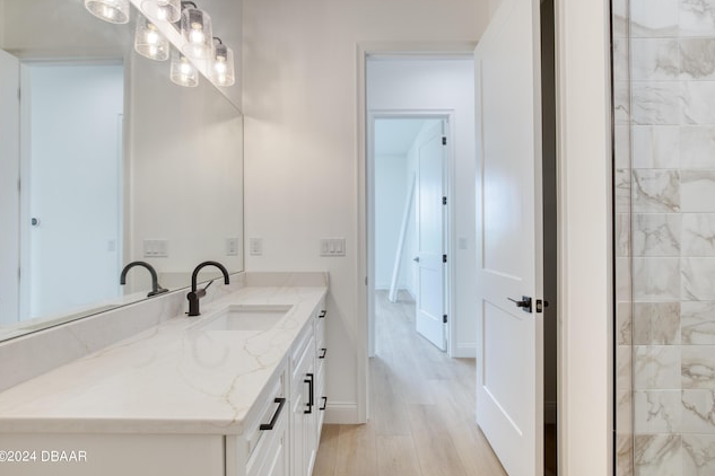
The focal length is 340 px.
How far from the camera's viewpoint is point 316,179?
220 cm

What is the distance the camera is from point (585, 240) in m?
1.26

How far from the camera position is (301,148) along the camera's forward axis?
7.20ft

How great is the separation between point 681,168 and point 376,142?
5130 millimetres

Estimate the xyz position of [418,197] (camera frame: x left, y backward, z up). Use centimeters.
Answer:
(-76, -426, 50)

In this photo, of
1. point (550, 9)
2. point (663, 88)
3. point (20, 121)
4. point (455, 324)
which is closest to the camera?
point (20, 121)

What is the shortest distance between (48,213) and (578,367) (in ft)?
5.91

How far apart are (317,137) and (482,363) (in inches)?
67.8

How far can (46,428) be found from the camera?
639mm

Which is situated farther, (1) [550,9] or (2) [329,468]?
(1) [550,9]

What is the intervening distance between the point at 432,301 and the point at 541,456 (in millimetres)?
2314

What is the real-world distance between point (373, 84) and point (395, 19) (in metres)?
1.08

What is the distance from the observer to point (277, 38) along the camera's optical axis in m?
2.18

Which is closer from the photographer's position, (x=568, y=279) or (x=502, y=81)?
(x=568, y=279)

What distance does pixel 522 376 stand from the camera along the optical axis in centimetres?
153

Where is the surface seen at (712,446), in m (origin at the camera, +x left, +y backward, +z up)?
(-1.17, -1.13, -0.69)

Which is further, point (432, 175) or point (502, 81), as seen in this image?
point (432, 175)

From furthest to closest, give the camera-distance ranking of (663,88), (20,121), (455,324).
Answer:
(455,324), (663,88), (20,121)

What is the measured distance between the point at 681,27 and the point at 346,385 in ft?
7.37

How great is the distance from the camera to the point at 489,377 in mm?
1930

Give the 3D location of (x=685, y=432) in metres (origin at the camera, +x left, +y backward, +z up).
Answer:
(-1.09, -1.14, -0.65)

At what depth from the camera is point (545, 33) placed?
87.6 inches

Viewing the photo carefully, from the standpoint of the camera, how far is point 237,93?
7.05ft
